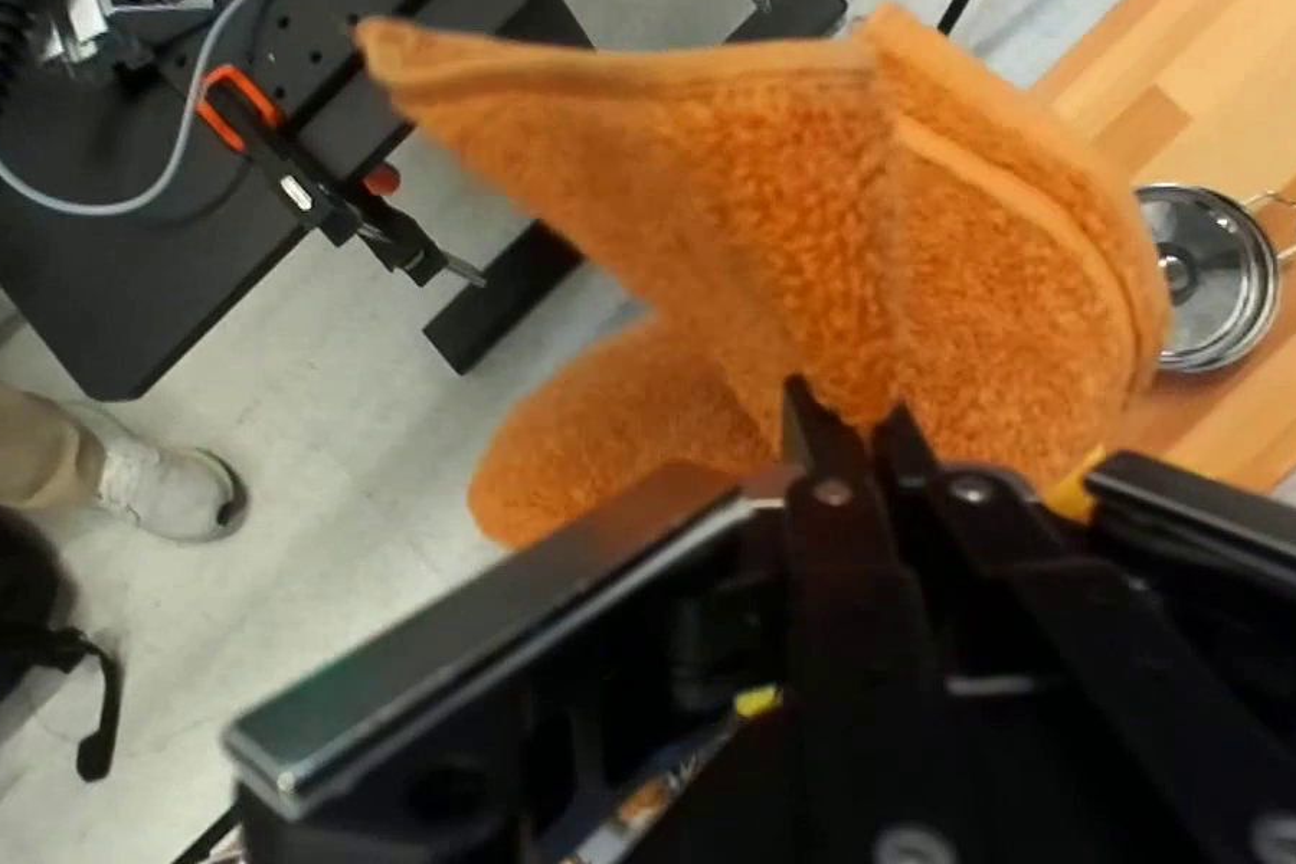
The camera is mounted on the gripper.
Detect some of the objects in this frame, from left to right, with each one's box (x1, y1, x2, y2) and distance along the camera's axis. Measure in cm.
- white shoe: [72, 408, 243, 541]; 110.2 cm
- orange black clamp: [197, 65, 484, 285]; 48.3 cm

